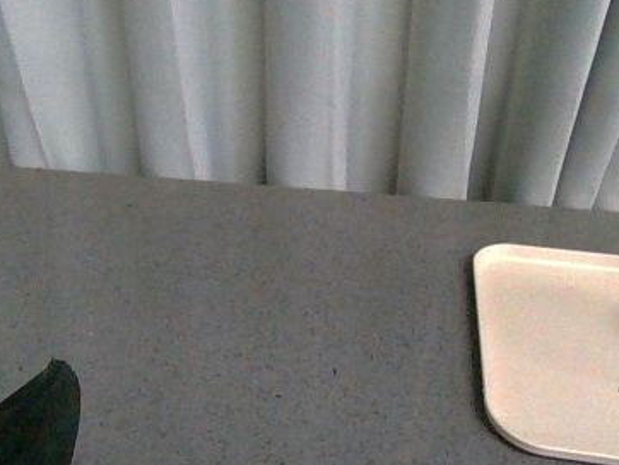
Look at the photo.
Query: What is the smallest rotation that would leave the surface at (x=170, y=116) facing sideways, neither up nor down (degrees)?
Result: 8°
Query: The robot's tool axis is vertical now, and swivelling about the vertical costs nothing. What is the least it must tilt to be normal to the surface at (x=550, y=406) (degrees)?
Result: 0°
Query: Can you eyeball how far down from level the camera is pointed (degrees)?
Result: 29°
